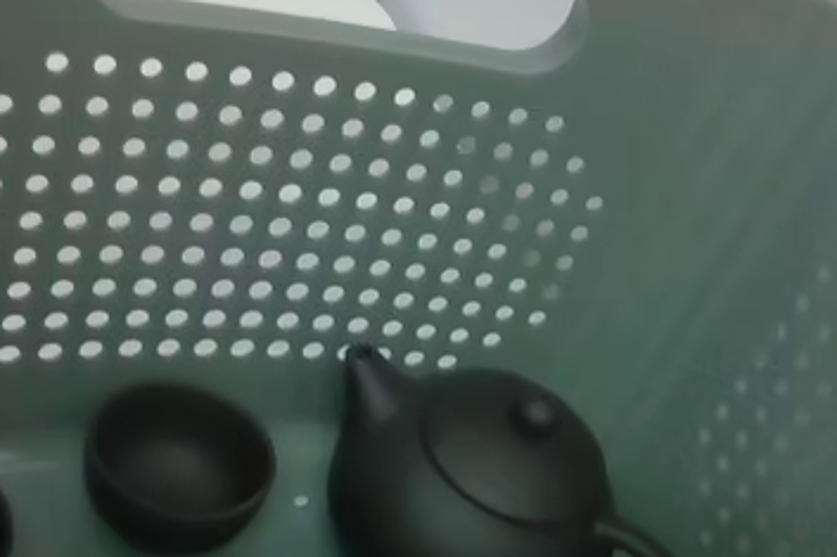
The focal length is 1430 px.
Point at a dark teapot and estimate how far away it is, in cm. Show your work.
Location: (475, 506)
Endpoints: (331, 479), (629, 524)
Apparent size = sqrt((629 - 331)^2 + (524 - 479)^2) = 301 px
Real size: about 8.2 cm
Depth = focal length * real size / apparent size = 1430 * 8.2 / 301 = 39.0 cm
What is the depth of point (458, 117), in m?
0.356
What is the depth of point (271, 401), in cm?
40.5
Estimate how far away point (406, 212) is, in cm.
37.1
